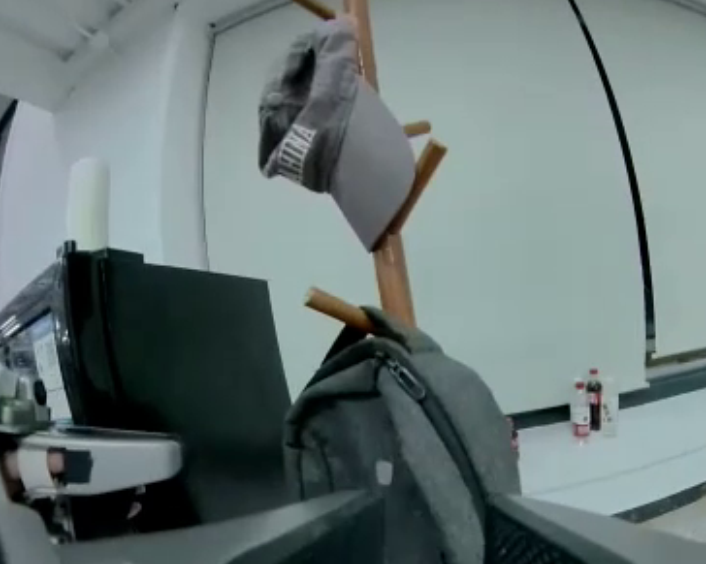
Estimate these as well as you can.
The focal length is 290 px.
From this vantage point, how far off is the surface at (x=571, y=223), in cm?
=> 86 centimeters
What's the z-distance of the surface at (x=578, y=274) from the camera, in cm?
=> 84 centimeters
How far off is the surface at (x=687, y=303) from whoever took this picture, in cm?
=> 68 centimeters
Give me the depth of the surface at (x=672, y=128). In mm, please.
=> 756 millimeters
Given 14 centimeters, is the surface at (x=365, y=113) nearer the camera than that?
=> no
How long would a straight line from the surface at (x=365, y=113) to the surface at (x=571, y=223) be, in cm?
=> 96 centimeters
